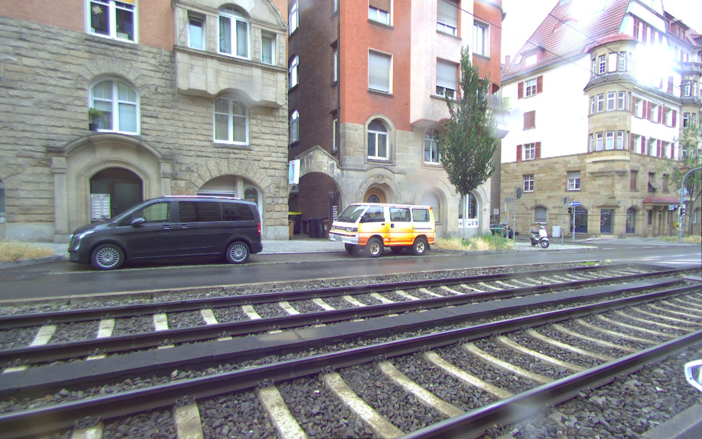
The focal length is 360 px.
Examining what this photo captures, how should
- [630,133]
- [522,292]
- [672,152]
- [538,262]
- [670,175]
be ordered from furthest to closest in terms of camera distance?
[672,152], [630,133], [670,175], [538,262], [522,292]

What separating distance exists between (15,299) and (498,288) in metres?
14.6

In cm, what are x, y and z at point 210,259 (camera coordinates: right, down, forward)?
(-429, 107, 1078)

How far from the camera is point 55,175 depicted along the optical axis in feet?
39.2

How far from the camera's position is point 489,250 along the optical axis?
1645 cm

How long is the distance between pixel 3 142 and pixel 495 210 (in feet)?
126

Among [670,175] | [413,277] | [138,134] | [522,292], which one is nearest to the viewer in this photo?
[522,292]

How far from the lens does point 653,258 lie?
1368 centimetres

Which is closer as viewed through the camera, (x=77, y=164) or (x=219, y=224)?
(x=219, y=224)

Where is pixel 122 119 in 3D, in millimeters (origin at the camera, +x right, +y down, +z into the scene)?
(-8641, -3686, 13435)

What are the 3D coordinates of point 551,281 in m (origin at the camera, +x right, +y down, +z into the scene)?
(5.31, 1.52, 9.64)

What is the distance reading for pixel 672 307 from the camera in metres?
6.82

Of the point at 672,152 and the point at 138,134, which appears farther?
the point at 672,152

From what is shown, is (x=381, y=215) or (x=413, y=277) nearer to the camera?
(x=413, y=277)

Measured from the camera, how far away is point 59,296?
1226cm

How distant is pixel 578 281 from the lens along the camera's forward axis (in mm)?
9100

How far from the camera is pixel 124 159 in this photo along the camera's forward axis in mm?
13144

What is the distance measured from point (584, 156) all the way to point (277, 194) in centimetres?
3068

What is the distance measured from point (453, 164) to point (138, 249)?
13.1m

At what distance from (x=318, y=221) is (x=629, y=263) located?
526 inches

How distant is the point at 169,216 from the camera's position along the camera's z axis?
9.71m

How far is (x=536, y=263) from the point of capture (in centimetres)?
1173

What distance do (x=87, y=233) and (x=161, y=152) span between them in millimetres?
5295
